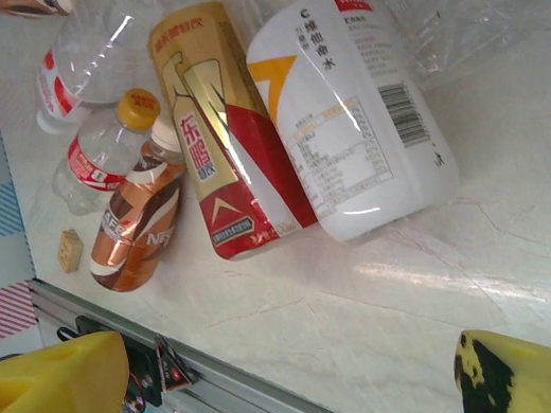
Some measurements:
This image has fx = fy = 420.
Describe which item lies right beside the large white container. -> A gold and red drink container lies right next to the large white container.
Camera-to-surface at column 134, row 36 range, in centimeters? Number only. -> 28.1
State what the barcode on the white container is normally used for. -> It is scanned to identify the product, for example at a checkout.
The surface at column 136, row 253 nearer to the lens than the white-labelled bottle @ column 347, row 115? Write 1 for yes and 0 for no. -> 0
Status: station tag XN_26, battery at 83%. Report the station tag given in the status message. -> The station tag is XN_26.
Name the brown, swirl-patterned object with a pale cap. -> A drink bottle
